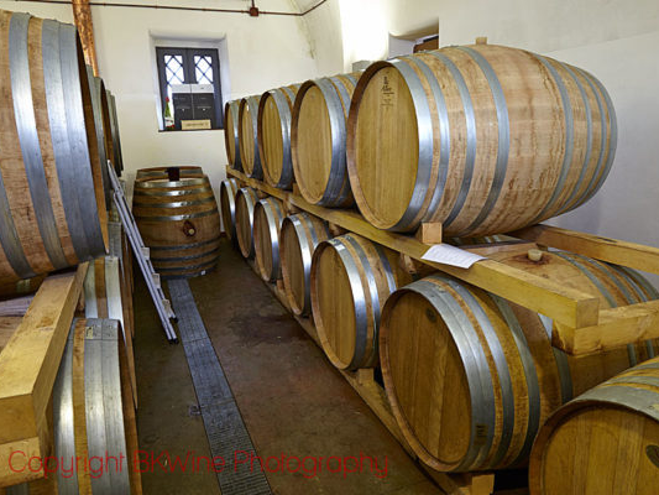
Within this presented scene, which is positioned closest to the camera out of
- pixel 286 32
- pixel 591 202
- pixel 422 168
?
pixel 422 168

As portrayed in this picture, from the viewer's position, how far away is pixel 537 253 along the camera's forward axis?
1.88m

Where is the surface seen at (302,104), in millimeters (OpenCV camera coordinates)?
(-183, -965, 3110)

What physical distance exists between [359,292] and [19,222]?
158 cm

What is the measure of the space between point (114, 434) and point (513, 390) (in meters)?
1.28

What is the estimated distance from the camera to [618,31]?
260cm

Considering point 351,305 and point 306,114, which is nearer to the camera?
point 351,305

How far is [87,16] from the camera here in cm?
595

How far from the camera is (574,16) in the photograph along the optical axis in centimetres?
288

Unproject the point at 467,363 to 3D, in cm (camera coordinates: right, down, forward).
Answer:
(49, 41, 163)

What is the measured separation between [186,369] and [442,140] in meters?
2.51

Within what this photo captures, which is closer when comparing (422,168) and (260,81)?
(422,168)

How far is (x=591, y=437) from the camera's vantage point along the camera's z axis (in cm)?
117

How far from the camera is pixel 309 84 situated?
289 centimetres

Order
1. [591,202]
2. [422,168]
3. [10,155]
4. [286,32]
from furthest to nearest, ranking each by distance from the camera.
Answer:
[286,32]
[591,202]
[422,168]
[10,155]

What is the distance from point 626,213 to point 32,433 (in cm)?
297

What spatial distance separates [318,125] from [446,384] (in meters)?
1.74

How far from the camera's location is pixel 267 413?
275cm

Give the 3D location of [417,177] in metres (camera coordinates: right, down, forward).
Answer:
(0.34, -0.27, 1.76)

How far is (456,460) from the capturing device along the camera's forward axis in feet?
5.97

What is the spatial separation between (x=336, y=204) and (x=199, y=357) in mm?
1598

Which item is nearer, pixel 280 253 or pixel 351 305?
pixel 351 305

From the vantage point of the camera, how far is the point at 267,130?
390 centimetres
